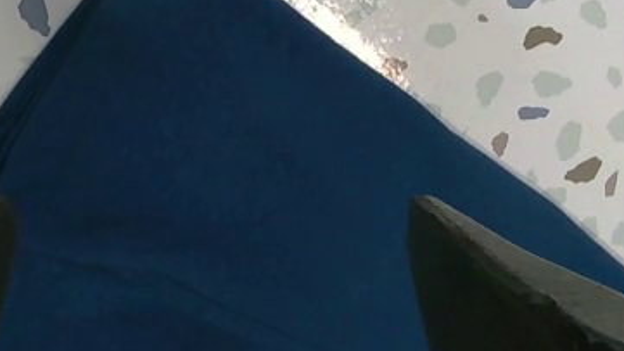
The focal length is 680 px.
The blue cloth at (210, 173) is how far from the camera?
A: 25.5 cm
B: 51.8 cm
A
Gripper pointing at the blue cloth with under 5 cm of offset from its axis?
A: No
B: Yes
A
